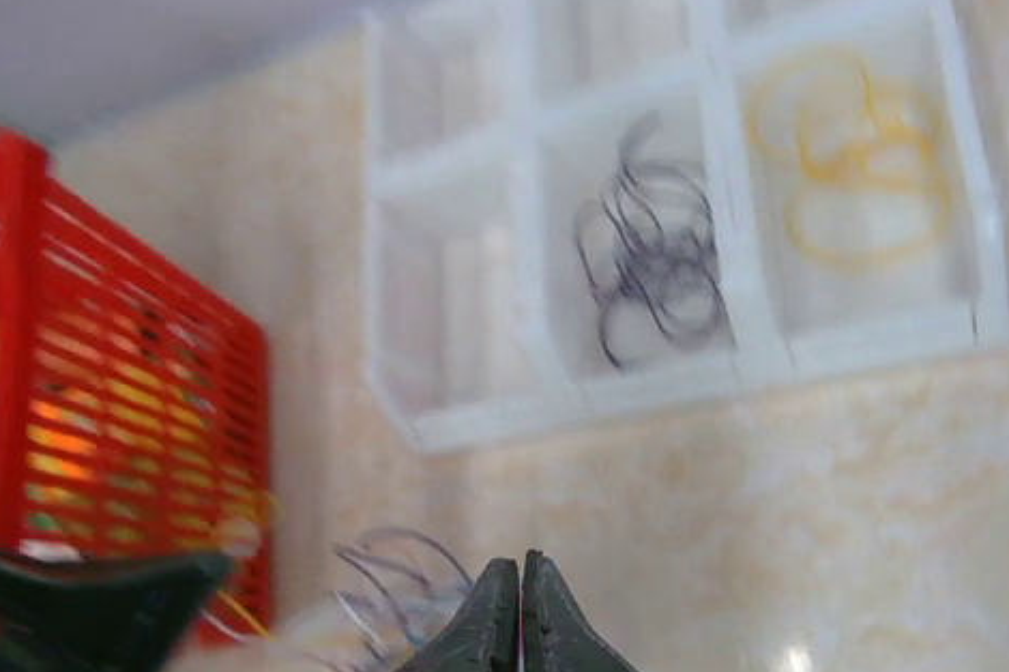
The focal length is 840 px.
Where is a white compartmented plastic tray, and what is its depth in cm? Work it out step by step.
Position in the image: (512, 82)
Opposite edges: (367, 219), (972, 103)
Apparent span = √((972 - 367)² + (219 - 103)²) = 616 px
Actual span ≈ 36.2 cm
Depth = focal length × actual span / apparent span = 840 × 36.2 / 616 = 49.4 cm
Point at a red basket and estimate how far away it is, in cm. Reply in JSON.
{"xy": [129, 426], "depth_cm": 51.8}
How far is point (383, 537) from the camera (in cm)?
59.6
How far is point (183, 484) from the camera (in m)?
0.556
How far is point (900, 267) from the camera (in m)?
0.474
